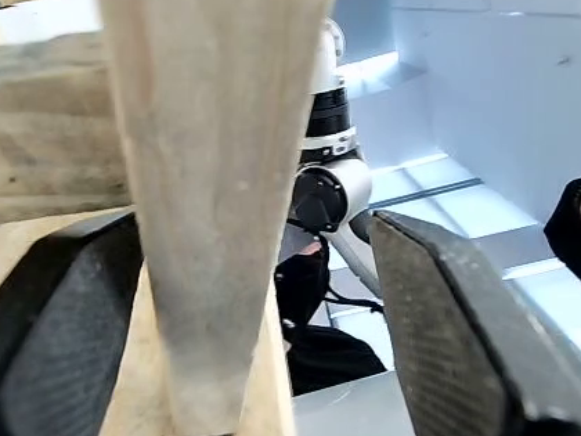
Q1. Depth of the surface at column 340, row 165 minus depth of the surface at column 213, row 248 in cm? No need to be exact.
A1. 30

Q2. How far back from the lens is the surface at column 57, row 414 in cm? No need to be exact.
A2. 6

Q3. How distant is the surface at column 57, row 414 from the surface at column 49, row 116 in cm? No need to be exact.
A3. 5

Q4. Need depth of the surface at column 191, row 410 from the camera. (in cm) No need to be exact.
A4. 10

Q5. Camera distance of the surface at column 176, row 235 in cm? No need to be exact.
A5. 7

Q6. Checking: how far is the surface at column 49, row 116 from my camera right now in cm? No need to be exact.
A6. 7

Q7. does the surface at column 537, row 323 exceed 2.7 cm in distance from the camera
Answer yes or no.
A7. Yes.

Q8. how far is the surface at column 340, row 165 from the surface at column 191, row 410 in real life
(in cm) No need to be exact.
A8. 30

